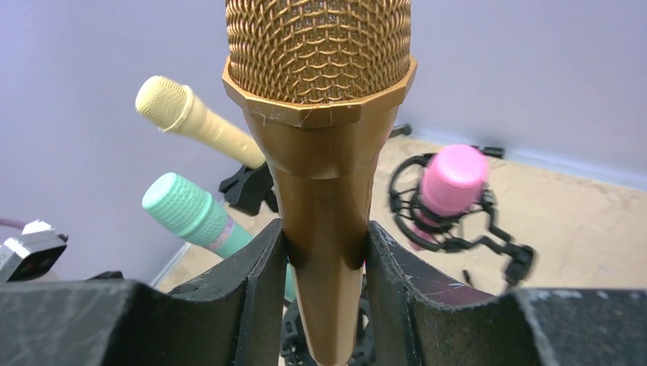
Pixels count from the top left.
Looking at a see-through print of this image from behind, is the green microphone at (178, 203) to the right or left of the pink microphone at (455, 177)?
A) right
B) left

A

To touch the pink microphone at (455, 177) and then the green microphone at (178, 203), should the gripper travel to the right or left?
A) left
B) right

A

